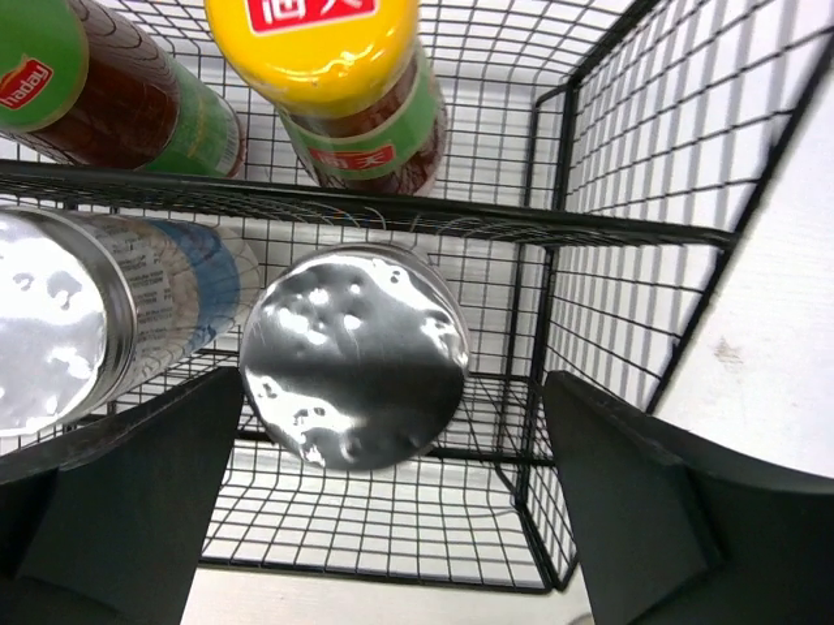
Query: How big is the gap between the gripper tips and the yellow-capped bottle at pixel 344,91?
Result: ~8.8cm
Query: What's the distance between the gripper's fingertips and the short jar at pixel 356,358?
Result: ~3.1cm
